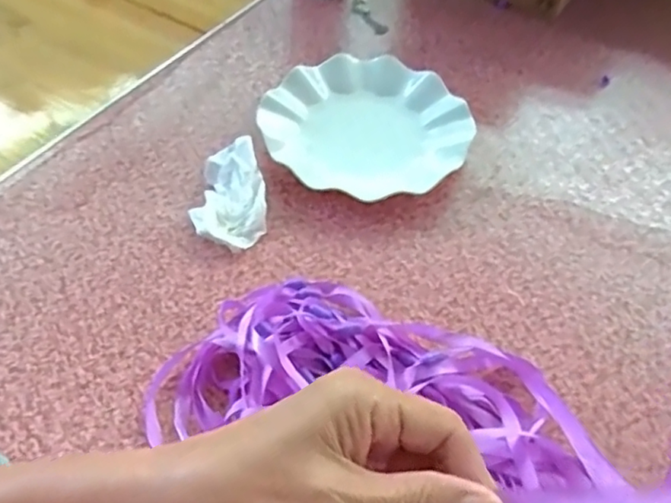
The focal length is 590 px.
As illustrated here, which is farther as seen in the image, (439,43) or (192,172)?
(439,43)

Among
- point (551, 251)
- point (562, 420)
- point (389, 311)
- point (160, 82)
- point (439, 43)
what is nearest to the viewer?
point (562, 420)

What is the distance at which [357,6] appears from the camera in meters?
0.67

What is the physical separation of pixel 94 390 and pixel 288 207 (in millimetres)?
204

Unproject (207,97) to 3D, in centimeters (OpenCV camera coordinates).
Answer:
(-12.4, -14.9, 56.9)

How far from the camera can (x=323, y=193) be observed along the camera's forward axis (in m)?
0.50

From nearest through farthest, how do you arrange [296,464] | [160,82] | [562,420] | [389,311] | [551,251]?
[296,464]
[562,420]
[389,311]
[551,251]
[160,82]

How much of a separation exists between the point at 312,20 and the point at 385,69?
0.468ft

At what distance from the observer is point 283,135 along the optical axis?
52.0cm

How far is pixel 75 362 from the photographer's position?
401 mm

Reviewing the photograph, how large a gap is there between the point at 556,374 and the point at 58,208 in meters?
0.41

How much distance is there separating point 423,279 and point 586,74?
32.7 centimetres

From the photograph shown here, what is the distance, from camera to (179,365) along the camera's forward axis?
397 millimetres

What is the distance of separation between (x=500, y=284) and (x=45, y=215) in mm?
367

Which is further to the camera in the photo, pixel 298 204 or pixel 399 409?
pixel 298 204

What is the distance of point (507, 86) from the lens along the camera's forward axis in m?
0.60

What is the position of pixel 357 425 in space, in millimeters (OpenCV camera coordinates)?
(8, 66, 223)

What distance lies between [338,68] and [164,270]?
26.4 cm

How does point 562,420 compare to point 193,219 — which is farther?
point 193,219

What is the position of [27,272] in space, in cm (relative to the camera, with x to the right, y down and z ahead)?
(-23.1, 1.6, 44.2)

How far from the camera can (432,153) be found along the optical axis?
51.1 cm

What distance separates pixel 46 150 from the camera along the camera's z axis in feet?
1.69

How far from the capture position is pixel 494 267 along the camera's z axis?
0.47 meters
